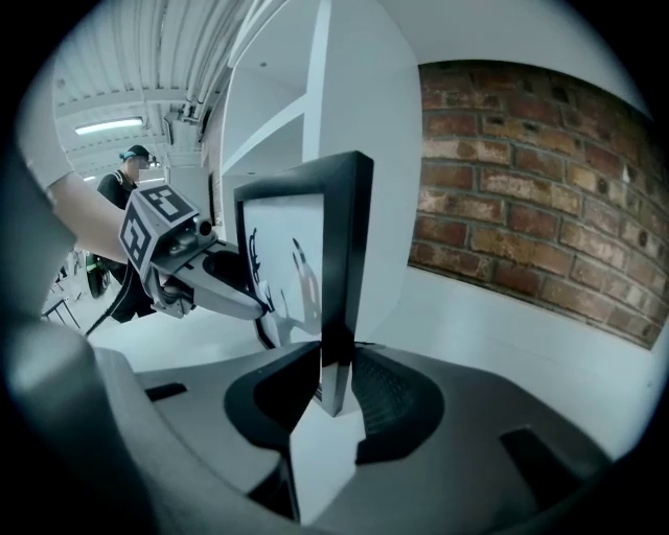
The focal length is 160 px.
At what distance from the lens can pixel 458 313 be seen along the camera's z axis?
0.755ft

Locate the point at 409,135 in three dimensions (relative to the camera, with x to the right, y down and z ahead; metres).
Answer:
(0.098, -0.169, 0.162)

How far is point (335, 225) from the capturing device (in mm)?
80

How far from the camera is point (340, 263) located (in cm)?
8.3

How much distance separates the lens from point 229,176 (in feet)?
0.779

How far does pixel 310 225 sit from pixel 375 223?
74 mm

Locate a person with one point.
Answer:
(125, 178)

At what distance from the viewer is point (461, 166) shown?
9.24 inches

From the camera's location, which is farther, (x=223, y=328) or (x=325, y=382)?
(x=223, y=328)

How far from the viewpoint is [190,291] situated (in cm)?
12.7

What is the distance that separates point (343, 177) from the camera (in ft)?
0.234

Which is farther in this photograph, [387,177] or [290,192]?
[387,177]

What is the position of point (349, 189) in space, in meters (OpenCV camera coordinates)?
(0.007, -0.035, 0.071)

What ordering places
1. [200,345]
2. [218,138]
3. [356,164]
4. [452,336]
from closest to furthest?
[356,164] < [200,345] < [452,336] < [218,138]

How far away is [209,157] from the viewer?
1.701 metres

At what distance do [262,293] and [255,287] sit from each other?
0.015 meters

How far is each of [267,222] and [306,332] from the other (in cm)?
9.9

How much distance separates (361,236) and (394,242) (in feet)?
0.438
